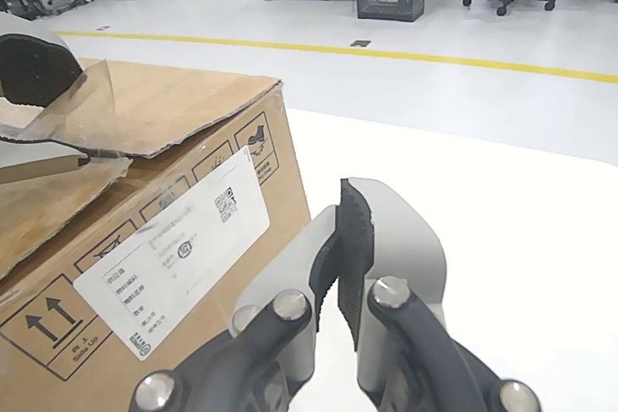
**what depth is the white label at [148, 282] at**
around 20.6 cm

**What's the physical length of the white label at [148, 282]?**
around 12.3 cm

